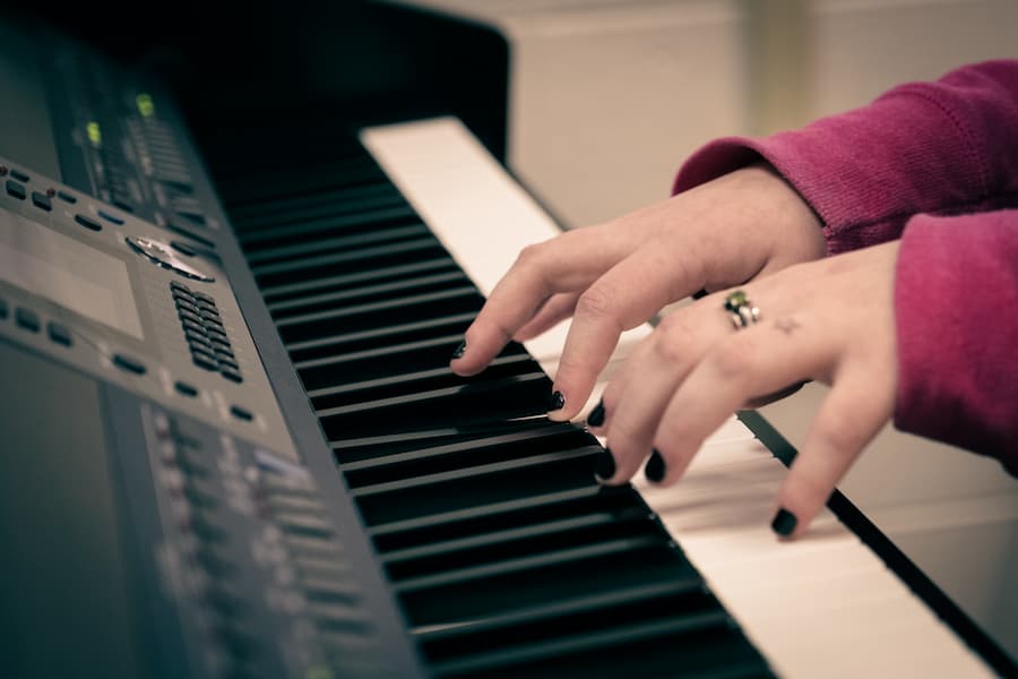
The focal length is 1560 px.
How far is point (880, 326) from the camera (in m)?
0.48
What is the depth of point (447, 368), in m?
0.58
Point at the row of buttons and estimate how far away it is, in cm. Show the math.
Position in the image: (205, 332)
Edges: (175, 281), (235, 381)
Span in the image = sqrt((235 - 175)**2 + (381 - 281)**2) = 117 px
True span ~ 4.1 cm
Depth = focal length * true span / span in the image = 1560 * 4.1 / 117 = 54.7 cm
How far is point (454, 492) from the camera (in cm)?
50.9
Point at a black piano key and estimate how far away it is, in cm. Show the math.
Position in the image: (541, 579)
Edges: (405, 604), (683, 559)
Span in the image = sqrt((683 - 405)**2 + (604 - 559)**2) = 282 px
True span ~ 8.4 cm
Depth = focal length * true span / span in the image = 1560 * 8.4 / 282 = 46.5 cm
